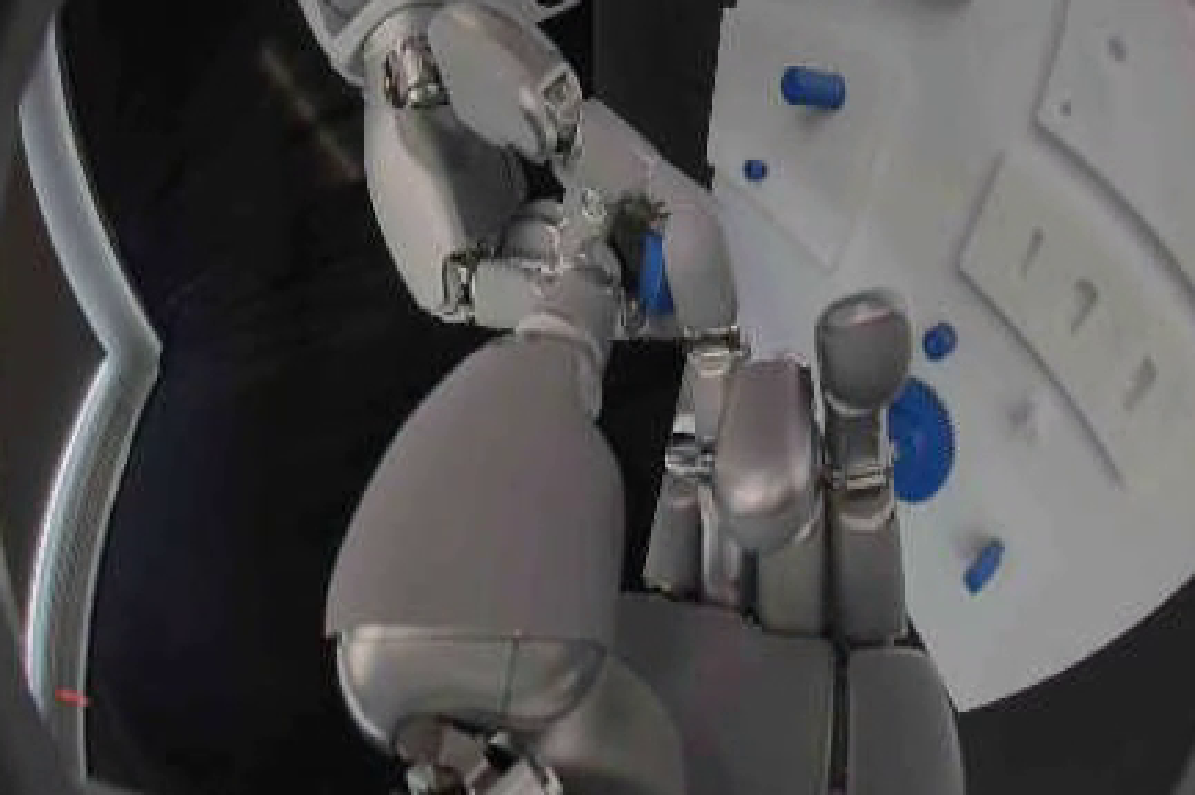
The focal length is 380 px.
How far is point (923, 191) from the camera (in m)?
0.145
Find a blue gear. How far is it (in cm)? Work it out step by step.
Position in the image: (914, 443)
Endpoints: (917, 378), (928, 497)
Apparent size = √((928 - 917)² + (497 - 378)²) = 120 px
Physical size ≈ 5.3 cm
Depth = focal length × physical size / apparent size = 380 × 5.3 / 120 = 16.8 cm
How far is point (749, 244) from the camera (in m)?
0.294
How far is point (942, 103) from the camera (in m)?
0.120
